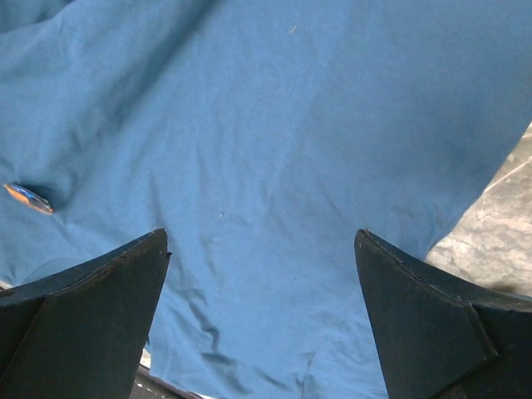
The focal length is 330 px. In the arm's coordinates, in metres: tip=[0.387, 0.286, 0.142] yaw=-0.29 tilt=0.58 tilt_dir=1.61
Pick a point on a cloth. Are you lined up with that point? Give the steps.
Cloth: pixel (263, 130)
Spot straight below the gripper: (299, 173)
Offset right in the image ≈ -0.029 m
Offset up in the image ≈ 0.033 m
Image right, in the arm's axes = (cos(yaw), sin(yaw)) = (cos(-0.29), sin(-0.29)) = (0.958, -0.286)
Image up, in the arm's axes = (-sin(yaw), cos(yaw)) = (0.286, 0.958)
Move = offset right × image right + offset up × image up = -0.029 × (0.958, -0.286) + 0.033 × (0.286, 0.958) = (-0.018, 0.040) m
New position = tip + move = (0.387, 0.286) + (-0.018, 0.040) = (0.369, 0.326) m
Length of the move = √((-0.018)² + 0.040²) = 0.044 m
Lined up (within 0.02 m)? 0.044 ≥ 0.02, so no
